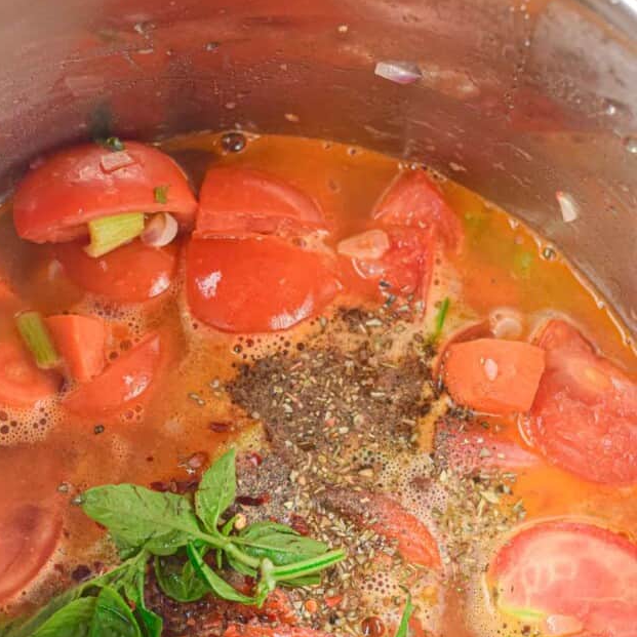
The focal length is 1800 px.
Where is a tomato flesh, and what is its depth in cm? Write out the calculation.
Position in the image: (98, 190)
Edges: (14, 203), (185, 177)
Apparent size = sqrt((185 - 14)**2 + (203 - 177)**2) = 173 px
Actual size ~ 4.9 cm
Depth = focal length * actual size / apparent size = 1800 * 4.9 / 173 = 51.0 cm
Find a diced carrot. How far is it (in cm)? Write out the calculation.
Position in the image: (493, 374)
Edges: (443, 372), (542, 375)
Apparent size = sqrt((542 - 443)**2 + (375 - 372)**2) = 99 px
Actual size ~ 2.8 cm
Depth = focal length * actual size / apparent size = 1800 * 2.8 / 99 = 50.9 cm
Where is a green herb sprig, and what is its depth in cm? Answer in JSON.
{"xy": [176, 575], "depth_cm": 47.5}
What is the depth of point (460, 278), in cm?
52.4
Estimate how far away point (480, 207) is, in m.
0.535
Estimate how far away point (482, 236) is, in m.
0.531
